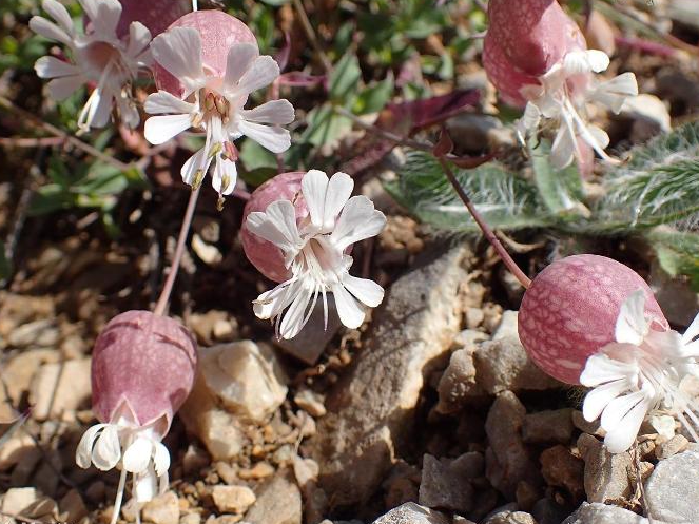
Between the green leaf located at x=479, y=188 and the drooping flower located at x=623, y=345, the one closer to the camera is the drooping flower.
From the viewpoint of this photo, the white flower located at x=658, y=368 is 10.9 cm away.
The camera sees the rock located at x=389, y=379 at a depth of 13.4 cm.
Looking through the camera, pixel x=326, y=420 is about 13.7 cm away.
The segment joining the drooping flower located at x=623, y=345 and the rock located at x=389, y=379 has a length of 3.2 cm.
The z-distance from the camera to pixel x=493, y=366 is 12.7 cm.
